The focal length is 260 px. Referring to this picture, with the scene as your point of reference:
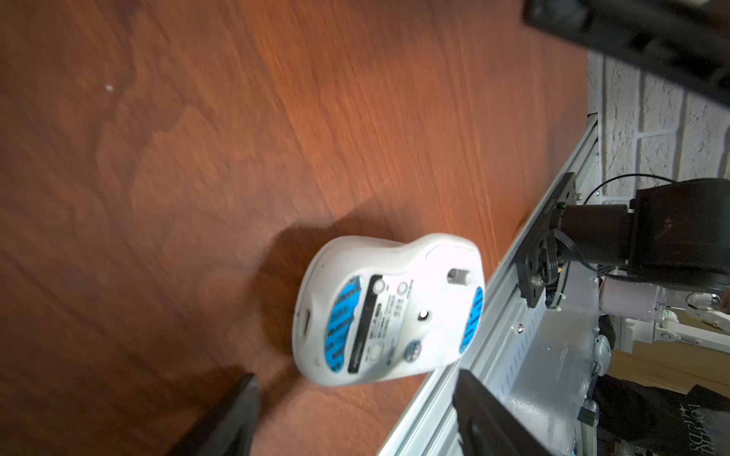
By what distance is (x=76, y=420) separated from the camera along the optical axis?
2.61 inches

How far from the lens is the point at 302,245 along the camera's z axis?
104mm

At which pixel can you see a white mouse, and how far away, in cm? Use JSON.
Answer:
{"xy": [387, 307], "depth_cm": 9.5}

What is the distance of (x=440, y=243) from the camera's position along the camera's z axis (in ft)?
0.34

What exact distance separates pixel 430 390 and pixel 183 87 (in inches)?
7.88

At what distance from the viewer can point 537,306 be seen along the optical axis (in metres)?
0.31

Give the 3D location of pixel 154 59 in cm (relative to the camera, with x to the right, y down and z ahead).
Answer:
(-5.7, -4.5, 7.1)

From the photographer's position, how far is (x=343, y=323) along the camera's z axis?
8.8cm

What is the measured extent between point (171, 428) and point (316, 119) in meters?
0.11

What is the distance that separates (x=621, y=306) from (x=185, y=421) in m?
0.85

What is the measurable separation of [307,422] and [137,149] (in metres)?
0.12

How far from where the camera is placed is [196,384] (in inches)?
3.28

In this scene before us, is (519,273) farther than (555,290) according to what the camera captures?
No

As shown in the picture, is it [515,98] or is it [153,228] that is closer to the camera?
[153,228]

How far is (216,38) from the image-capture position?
80 mm

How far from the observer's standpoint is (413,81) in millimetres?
141

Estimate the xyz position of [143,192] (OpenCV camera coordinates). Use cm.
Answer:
(-6.1, -1.1, 7.2)

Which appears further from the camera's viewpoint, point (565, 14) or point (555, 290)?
point (555, 290)
